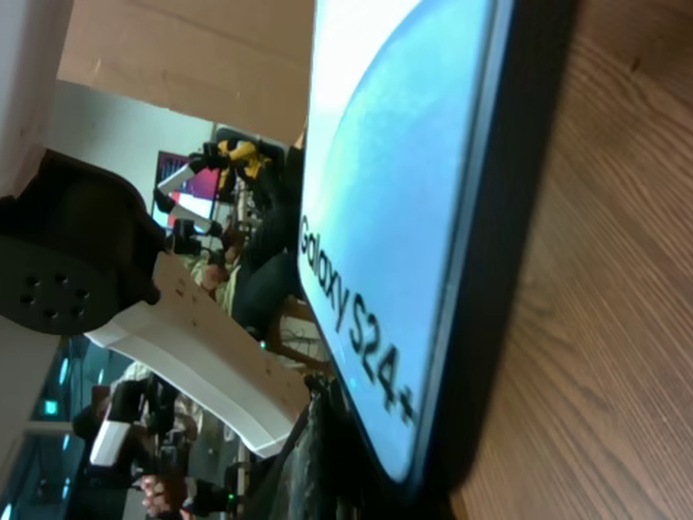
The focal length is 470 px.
Prompt: depth from camera for the surface at (x=338, y=253)
Response: Around 3.2 inches.

Prompt: Q: distance between the surface at (x=576, y=360) and the surface at (x=324, y=413)?
Response: Around 11.5 inches.

Prompt: Looking at this photo, what's the depth of the surface at (x=576, y=360)?
Response: Around 12.7 inches.

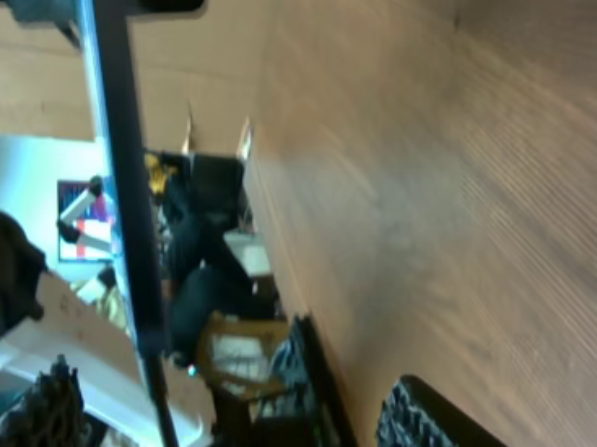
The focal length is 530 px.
Prompt: depth from camera for the surface at (x=124, y=363)
Response: Around 15.5 inches.

Prompt: Q: distance between the surface at (x=124, y=363) and the surface at (x=353, y=403)?
Response: Around 9.2 inches.

Prompt: Looking at this photo, what's the depth of the surface at (x=90, y=7)?
Response: Around 3.5 inches.

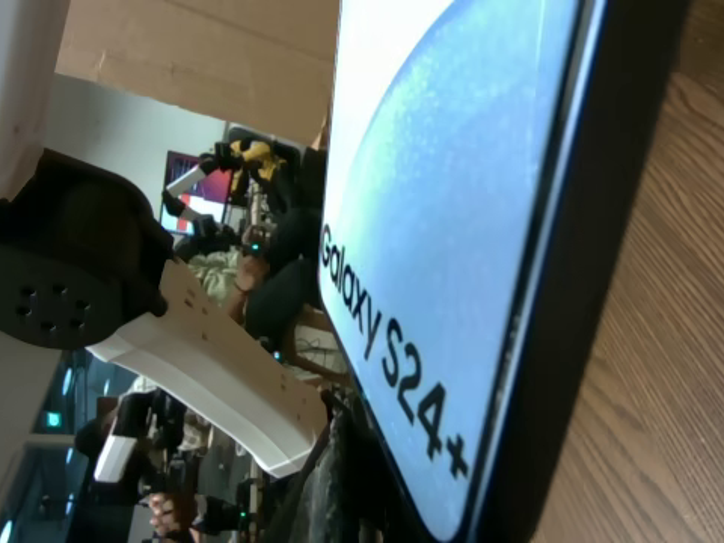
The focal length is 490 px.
Prompt: depth from camera for the surface at (x=717, y=46)
Response: Around 11.1 inches.

Prompt: Q: distance between the surface at (x=314, y=89) and the surface at (x=641, y=492)?
Response: Around 27.8 inches.

Prompt: Looking at this photo, what's the depth of the surface at (x=174, y=263)?
Response: Around 12.6 inches.

